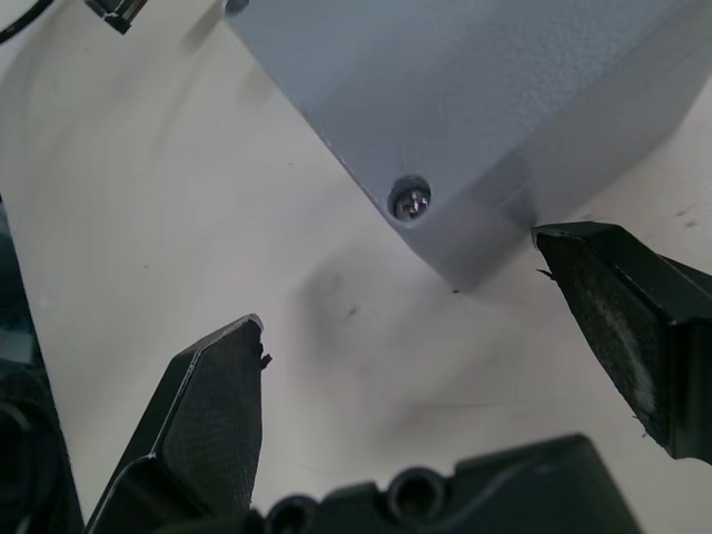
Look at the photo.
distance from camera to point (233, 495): 0.074 m.
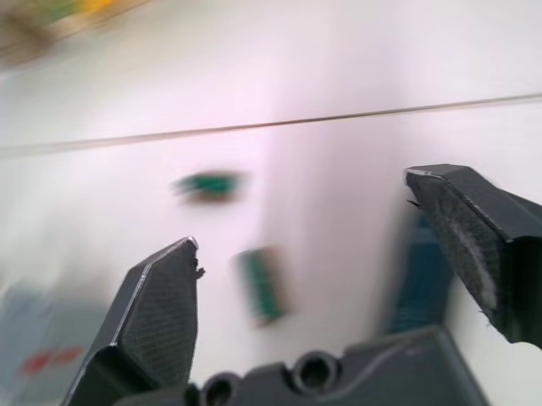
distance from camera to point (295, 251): 0.199 m.
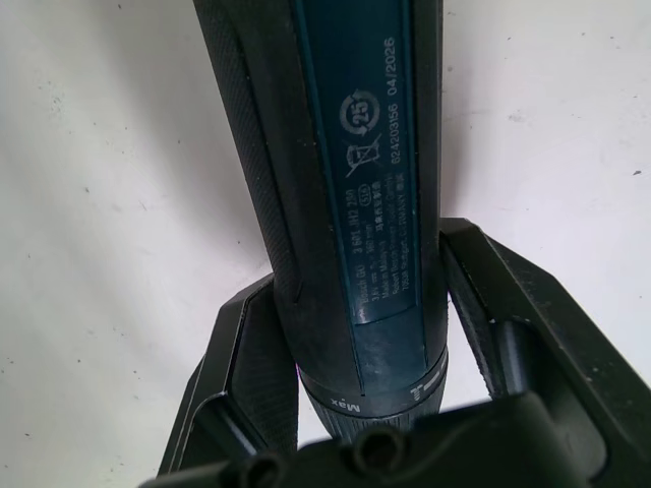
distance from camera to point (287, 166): 0.063 m.
